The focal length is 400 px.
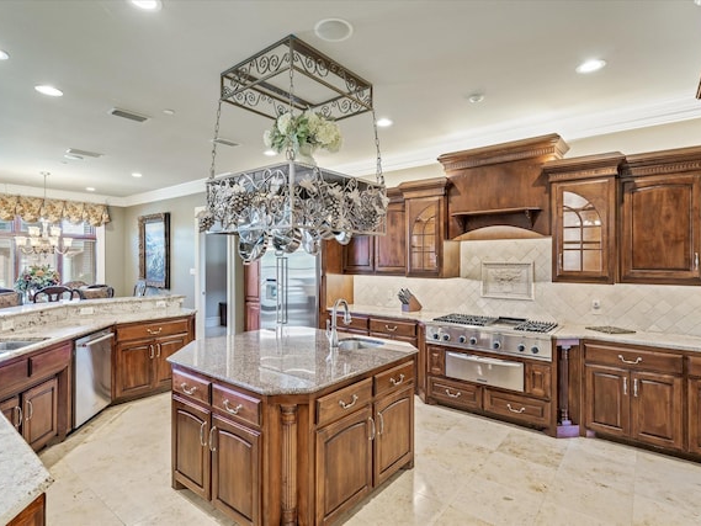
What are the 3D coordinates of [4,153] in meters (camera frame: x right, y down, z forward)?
(-4.35, -1.38, 4.86)

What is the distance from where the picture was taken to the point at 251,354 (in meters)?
2.59

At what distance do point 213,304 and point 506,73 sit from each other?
6466 mm

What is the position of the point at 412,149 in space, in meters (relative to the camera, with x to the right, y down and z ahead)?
(0.74, -1.38, 4.85)

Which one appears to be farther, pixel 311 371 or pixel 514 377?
pixel 514 377

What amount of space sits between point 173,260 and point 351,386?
6.14 m

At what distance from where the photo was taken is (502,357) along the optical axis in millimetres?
3682

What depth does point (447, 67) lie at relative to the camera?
9.18ft

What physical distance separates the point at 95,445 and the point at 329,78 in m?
3.43

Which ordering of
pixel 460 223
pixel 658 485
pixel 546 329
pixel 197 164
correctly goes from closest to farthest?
pixel 658 485 < pixel 546 329 < pixel 460 223 < pixel 197 164

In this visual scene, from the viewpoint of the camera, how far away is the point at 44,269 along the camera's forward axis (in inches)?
248

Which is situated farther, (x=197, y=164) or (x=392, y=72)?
(x=197, y=164)

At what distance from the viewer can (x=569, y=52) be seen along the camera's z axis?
263 centimetres

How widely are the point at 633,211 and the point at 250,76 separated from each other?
10.7 ft

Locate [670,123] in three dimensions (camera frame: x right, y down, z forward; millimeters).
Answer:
(2732, -1188, 3477)

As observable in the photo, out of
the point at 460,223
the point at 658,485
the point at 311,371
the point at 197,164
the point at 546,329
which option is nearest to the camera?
the point at 311,371

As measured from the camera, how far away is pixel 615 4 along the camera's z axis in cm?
214

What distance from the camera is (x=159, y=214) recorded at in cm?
743

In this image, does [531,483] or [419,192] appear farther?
[419,192]

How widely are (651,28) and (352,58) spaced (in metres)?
1.76

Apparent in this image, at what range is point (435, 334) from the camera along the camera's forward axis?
409 cm

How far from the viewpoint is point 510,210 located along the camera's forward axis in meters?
3.97

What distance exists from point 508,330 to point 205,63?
3.27 metres
